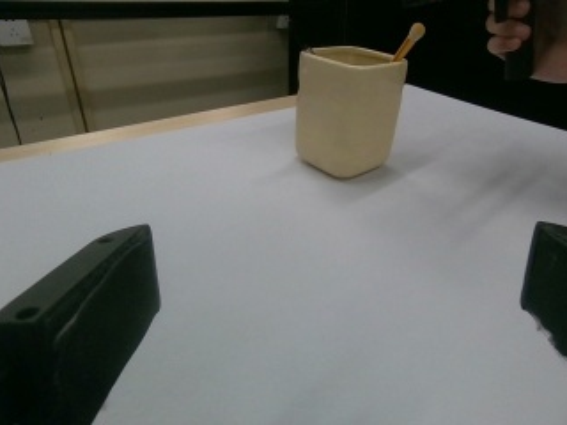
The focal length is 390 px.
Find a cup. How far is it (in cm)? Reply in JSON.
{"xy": [349, 110], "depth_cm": 33.7}
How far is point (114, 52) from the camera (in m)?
1.338
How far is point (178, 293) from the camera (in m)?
0.239
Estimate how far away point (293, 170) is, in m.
0.390
